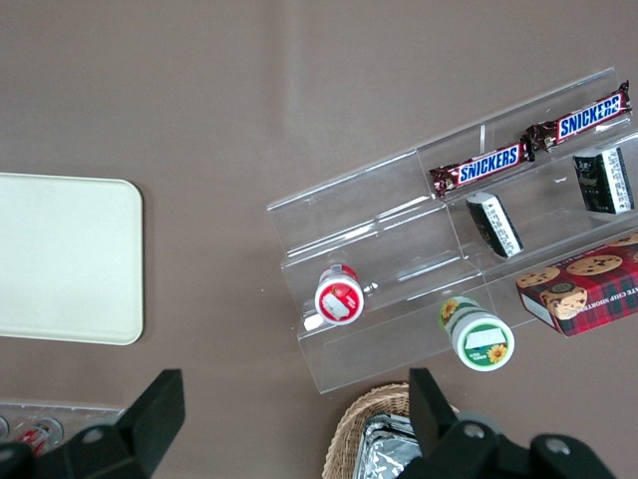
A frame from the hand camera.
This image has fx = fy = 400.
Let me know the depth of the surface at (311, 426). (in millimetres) I'd say 626 millimetres.
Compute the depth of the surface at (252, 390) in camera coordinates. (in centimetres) I'd estimate 62 centimetres.
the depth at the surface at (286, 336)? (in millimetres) About 609 millimetres from the camera.
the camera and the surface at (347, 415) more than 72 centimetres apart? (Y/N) N
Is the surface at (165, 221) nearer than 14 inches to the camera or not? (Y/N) N
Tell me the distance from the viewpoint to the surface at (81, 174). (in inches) Close to 23 inches.
